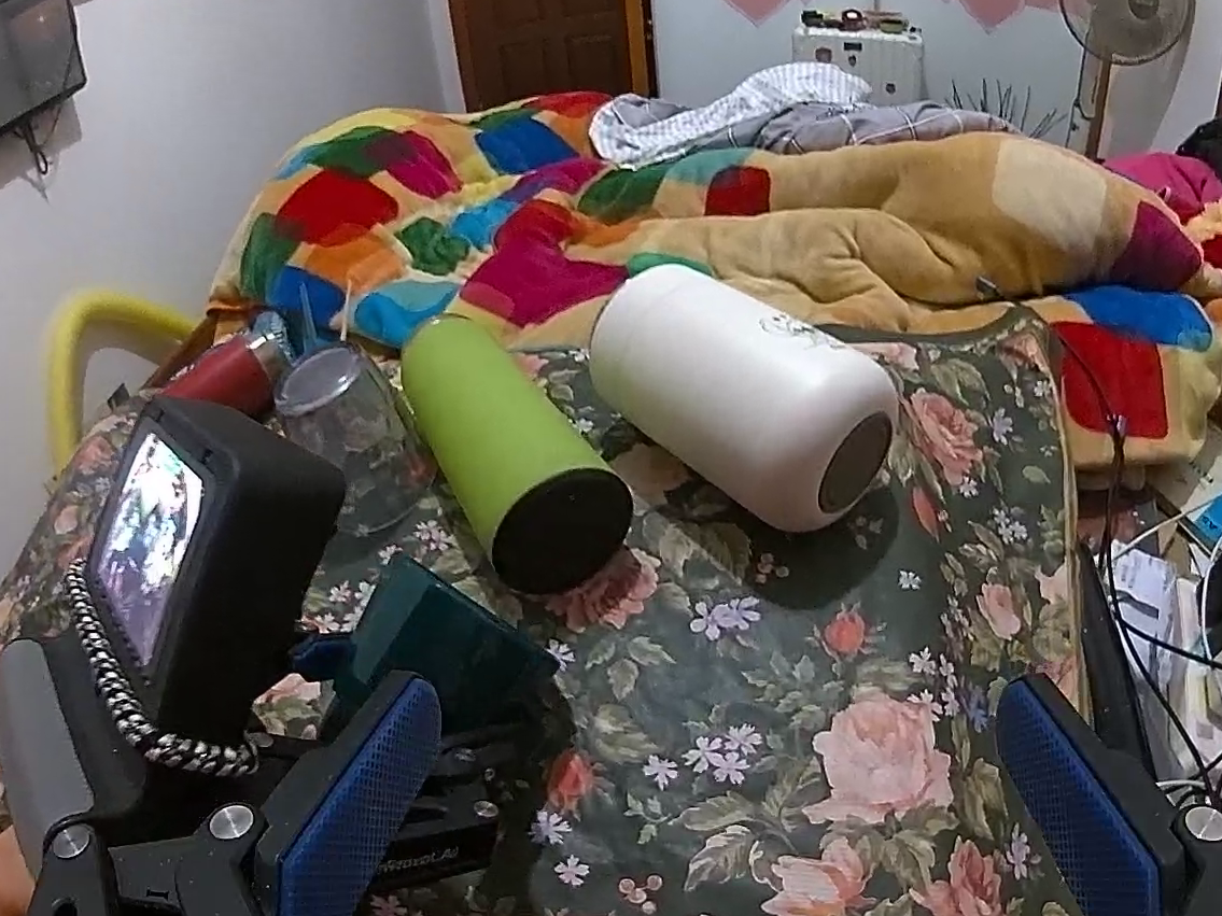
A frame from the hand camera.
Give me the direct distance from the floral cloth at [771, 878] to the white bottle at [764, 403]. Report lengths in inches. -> 7.0 in.
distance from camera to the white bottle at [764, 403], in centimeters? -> 25.6 cm.
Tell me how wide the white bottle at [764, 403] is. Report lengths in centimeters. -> 7.9 cm.
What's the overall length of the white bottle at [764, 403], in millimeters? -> 145 mm.
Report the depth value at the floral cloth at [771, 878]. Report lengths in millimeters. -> 203 mm.
